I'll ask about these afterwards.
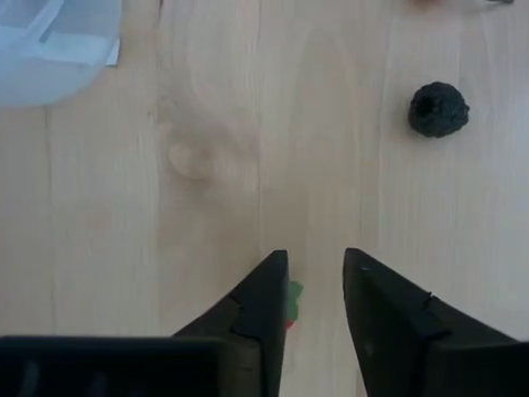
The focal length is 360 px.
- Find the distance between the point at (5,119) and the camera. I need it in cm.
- 16 centimetres
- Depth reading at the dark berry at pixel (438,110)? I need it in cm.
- 15 centimetres
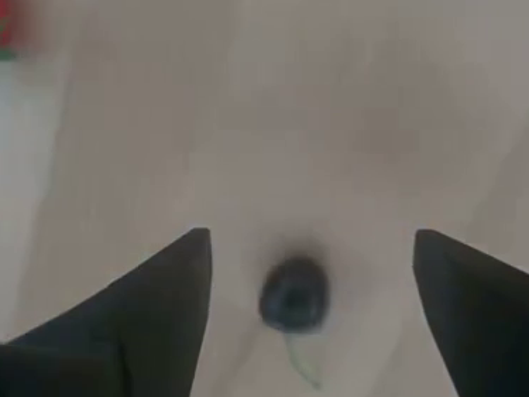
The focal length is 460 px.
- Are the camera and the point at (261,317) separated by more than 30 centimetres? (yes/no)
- No
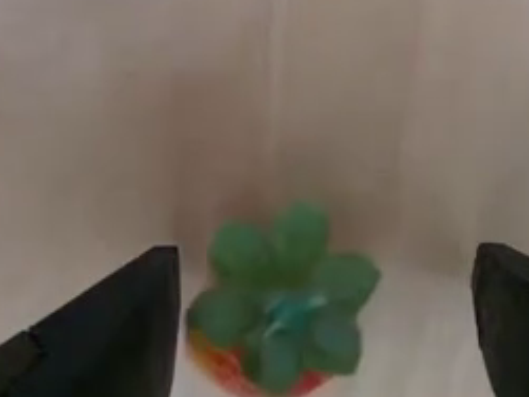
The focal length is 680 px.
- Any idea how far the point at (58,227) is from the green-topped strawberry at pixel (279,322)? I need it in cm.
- 4 centimetres
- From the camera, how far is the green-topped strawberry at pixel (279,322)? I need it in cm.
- 10 centimetres
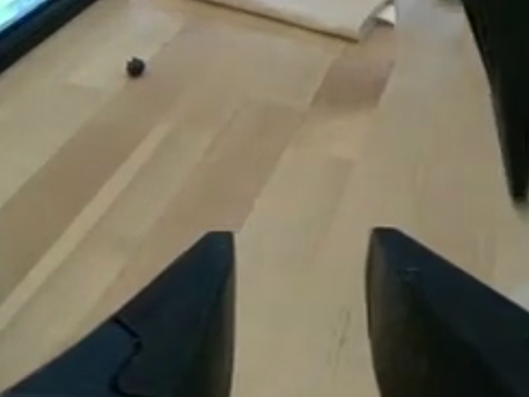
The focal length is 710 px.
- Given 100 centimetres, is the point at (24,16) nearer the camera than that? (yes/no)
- Yes
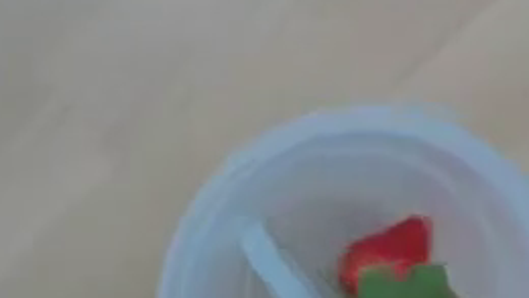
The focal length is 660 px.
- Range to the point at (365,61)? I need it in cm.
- 26 centimetres
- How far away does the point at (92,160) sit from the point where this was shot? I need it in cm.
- 25 centimetres
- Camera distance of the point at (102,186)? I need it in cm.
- 25 centimetres
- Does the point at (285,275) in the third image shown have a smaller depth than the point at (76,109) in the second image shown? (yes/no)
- Yes
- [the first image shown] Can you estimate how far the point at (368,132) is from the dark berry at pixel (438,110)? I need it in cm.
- 3 centimetres
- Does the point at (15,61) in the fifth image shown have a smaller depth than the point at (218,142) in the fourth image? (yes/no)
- Yes
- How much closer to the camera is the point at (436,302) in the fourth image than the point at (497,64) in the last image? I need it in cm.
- 18 centimetres
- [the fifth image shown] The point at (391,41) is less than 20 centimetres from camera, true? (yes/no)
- No
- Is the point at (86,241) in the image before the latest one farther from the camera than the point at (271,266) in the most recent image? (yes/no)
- Yes
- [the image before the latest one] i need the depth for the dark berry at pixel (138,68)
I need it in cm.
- 57 centimetres
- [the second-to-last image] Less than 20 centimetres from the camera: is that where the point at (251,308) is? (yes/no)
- No
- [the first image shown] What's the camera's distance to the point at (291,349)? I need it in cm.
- 17 centimetres
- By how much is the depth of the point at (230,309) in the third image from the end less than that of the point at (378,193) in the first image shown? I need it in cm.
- 6 centimetres
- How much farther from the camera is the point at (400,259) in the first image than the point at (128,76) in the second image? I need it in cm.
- 2 centimetres
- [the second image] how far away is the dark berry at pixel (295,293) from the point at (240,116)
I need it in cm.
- 6 centimetres
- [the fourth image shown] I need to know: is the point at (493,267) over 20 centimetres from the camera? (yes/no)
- Yes
